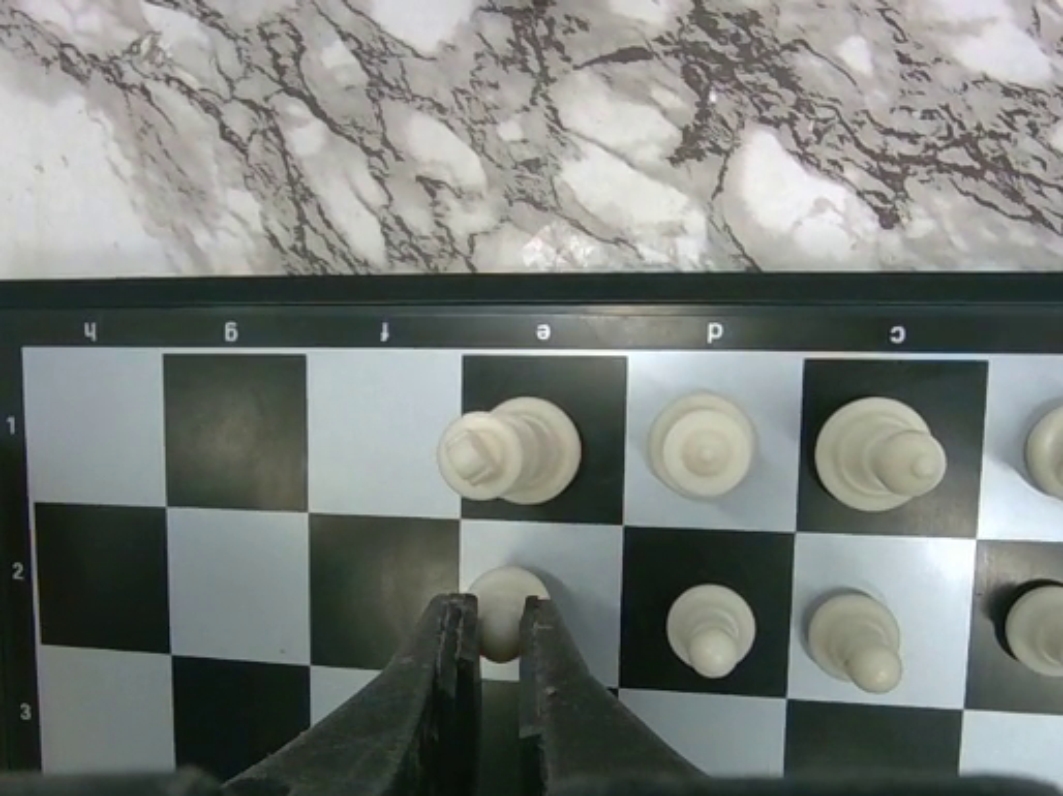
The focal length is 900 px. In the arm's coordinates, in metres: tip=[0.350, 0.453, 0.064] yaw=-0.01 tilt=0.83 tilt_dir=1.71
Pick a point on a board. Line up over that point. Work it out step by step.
Board: at (234, 528)
Going straight down, the gripper lands at: (530, 591)
Offset right in the image ~ -0.061 m
Offset up in the image ~ 0.011 m
Image right, in the arm's axes = (cos(yaw), sin(yaw)) = (cos(-0.01), sin(-0.01)) = (1.000, -0.010)
Image up, in the arm's axes = (-sin(yaw), cos(yaw)) = (0.010, 1.000)
Move = offset right * image right + offset up * image up = -0.061 * (1.000, -0.010) + 0.011 * (0.010, 1.000) = (-0.061, 0.012) m
New position = tip + move = (0.350, 0.453) + (-0.061, 0.012) = (0.289, 0.465) m
Length of the move = sqrt((-0.061)**2 + 0.012**2) = 0.062 m
Lined up before moving (within 0.02 m)? 0.062 >= 0.02, so no
